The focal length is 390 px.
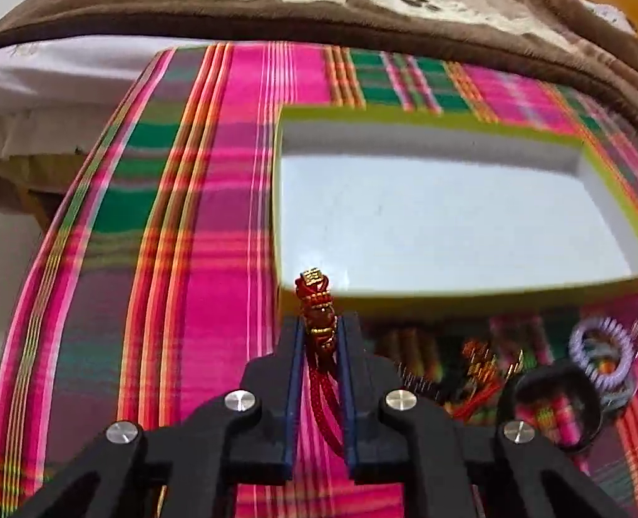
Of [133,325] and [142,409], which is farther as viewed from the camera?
[133,325]

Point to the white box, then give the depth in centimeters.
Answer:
(435, 227), 23.8 centimeters

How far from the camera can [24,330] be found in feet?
0.531

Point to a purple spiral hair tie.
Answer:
(601,351)

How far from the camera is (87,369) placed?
0.521 feet

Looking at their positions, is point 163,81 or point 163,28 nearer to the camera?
point 163,81

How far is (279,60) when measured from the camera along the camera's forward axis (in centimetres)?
35.4

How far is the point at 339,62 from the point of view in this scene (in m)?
0.362

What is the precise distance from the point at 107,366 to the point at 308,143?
0.198m

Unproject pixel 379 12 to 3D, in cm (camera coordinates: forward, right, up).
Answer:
(60.4, 11.5, 45.5)

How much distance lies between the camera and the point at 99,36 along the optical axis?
1.415 feet

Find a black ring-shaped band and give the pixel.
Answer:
(560,406)

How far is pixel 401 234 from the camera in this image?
231 mm

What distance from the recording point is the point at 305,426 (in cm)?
16.2

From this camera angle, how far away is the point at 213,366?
0.565ft

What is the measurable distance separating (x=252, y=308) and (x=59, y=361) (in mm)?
106

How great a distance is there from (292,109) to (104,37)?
414mm

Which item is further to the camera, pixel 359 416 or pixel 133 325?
pixel 133 325

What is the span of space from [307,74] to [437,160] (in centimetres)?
15.8

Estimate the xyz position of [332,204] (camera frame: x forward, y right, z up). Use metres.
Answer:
(0.240, 0.009, 0.034)
